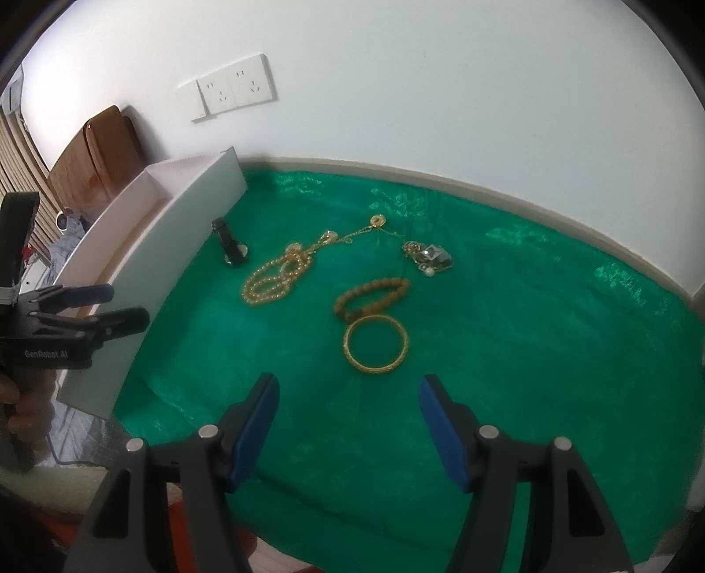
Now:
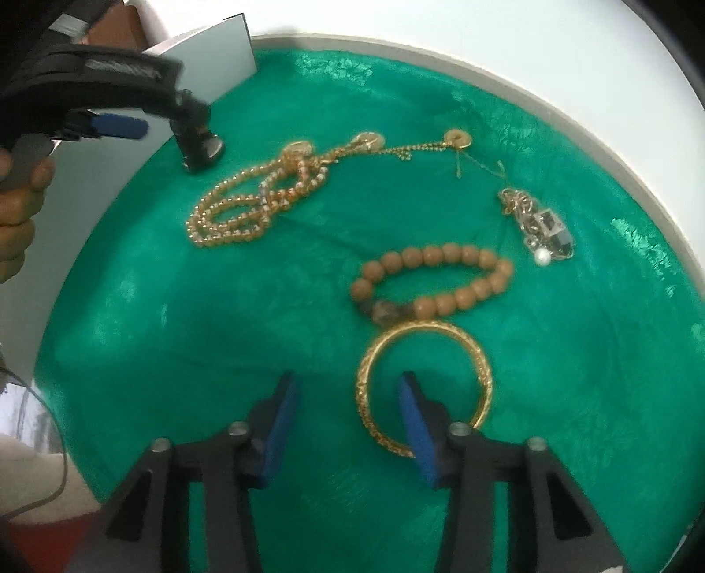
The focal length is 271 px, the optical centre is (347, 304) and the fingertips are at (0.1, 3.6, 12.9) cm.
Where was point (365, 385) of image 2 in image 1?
[347, 347]
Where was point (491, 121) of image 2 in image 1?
[396, 202]
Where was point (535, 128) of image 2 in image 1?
[423, 197]
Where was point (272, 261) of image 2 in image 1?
[293, 306]
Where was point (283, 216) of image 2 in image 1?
[295, 285]
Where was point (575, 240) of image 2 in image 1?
[455, 255]
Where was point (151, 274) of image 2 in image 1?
[226, 324]
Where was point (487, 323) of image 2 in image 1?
[401, 310]
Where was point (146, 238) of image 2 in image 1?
[215, 306]
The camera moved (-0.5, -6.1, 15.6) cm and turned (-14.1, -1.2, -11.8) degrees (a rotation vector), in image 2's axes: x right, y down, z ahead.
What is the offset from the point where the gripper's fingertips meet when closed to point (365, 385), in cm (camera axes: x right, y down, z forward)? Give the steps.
In image 1: (347, 347)
Lens distortion: small
With the camera's turn undone = (347, 347) rotated by (14.1, 1.2, 11.8) degrees = (351, 280)
Shift in y = 280 - 385 = -105 px
Pixels from centre = 280 - 304 = -24 px
Depth = (focal length * move down - pixels from centre * move ahead) / shift = (271 * (-6.1) - (-24) * 15.6) / (-105) = (-1653.1 - (-374.4)) / (-105) = -1278.7 / (-105) = 12.2 cm
Right of the camera ≈ 0.8 cm
Down from the camera ≈ 3.8 cm
Offset = (right, down, depth) - fingertips = (0.8, 3.8, 12.2) - (0.1, 3.6, 12.9) = (0.7, 0.2, -0.7) cm
Between the fingers? yes
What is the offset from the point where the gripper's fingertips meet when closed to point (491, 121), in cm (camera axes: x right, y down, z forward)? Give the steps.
In image 1: (396, 202)
Lens distortion: too large to triangulate
Depth ≈ 16.3 cm
Right of the camera ≈ 11.9 cm
Down from the camera ≈ -15.2 cm
Offset = (right, down, depth) - fingertips = (11.9, -15.2, 16.3) - (0.1, 3.6, 12.9) = (11.8, -18.8, 3.4) cm
Between the fingers? no
